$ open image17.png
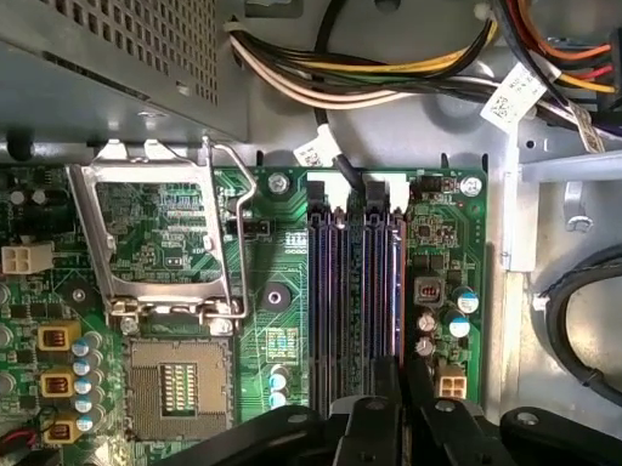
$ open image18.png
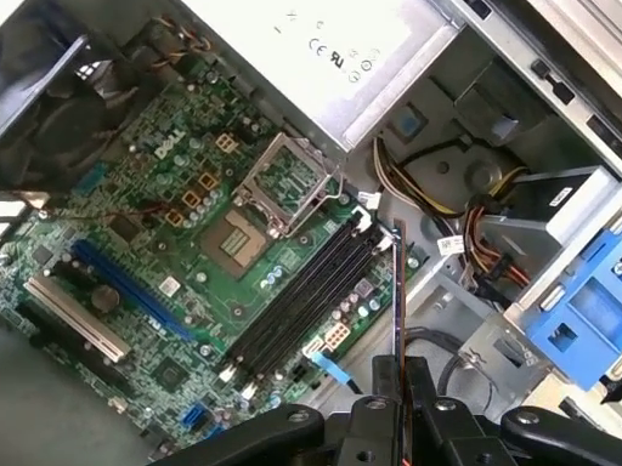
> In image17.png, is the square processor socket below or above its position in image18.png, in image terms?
below
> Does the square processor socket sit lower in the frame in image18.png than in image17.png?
no
